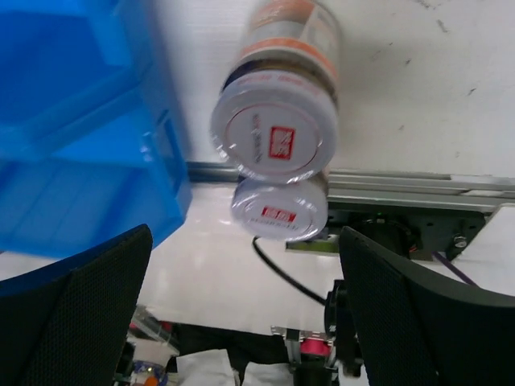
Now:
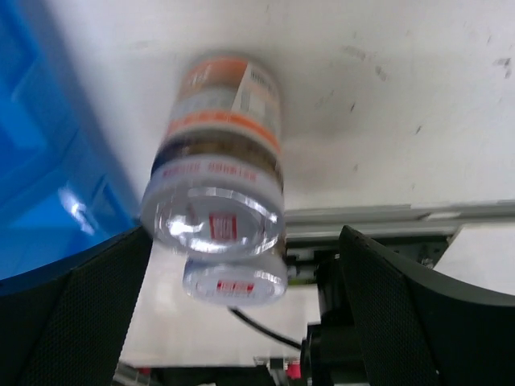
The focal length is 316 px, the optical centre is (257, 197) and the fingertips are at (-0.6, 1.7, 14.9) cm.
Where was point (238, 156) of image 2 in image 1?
[303, 75]
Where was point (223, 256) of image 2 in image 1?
[274, 177]
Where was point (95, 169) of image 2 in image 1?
[160, 102]
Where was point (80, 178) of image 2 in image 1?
[151, 104]
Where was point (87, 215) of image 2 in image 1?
[151, 142]
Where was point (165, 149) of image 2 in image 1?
[238, 67]
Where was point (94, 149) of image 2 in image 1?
[161, 86]
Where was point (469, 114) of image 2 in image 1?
out of view
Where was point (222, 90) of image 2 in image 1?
[292, 23]
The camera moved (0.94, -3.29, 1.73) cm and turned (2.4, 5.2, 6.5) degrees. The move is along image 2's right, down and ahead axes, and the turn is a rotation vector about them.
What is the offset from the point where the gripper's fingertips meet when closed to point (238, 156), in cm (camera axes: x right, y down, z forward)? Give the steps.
Match in image 1: (303, 75)
Lens distortion: small
Corrected for the turn = (303, 75) rotated by (-2.4, -5.2, -6.5) degrees = (261, 88)
Disparity in y = 88 − 156 = -68 px
Pixels from centre = 88 − 197 = -109 px
Depth = (focal length × move down − pixels from centre × move ahead) / disparity = (316 × (-3.29) − (-109) × 1.73) / (-68) = (-1039.64 − (-188.57)) / (-68) = -851.07 / (-68) = 12.5 cm
Right of the camera = (x − centre x) × depth / focal length = (238 − 257) × 12.5 / 316 = -0.8 cm
Down from the camera = (y − centre y) × depth / focal length = (156 − 197) × 12.5 / 316 = -1.6 cm
From the fingertips = (right, down, depth) − fingertips = (-0.8, -1.6, 12.5) − (-0.6, 1.7, 14.9) = (-0.2, -3.3, -2.4) cm
Between the fingers? no
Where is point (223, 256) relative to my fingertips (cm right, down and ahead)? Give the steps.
Match in image 1: (274, 177)
Lens distortion: small
Corrected for the turn = (274, 177) rotated by (-2.4, -5.2, -6.5) degrees = (244, 190)
Disparity in y = 190 − 256 = -66 px
Pixels from centre = 190 − 197 = -7 px
Depth = (focal length × move down − pixels from centre × move ahead) / disparity = (316 × (-3.29) − (-7) × 1.73) / (-66) = (-1039.64 − (-12.11)) / (-66) = -1027.53 / (-66) = 15.6 cm
Right of the camera = (x − centre x) × depth / focal length = (223 − 257) × 15.6 / 316 = -1.7 cm
Down from the camera = (y − centre y) × depth / focal length = (256 − 197) × 15.6 / 316 = 2.9 cm
From the fingertips = (right, down, depth) − fingertips = (-1.7, 2.9, 15.6) − (-0.6, 1.7, 14.9) = (-1.1, 1.2, 0.7) cm
Between the fingers? maybe
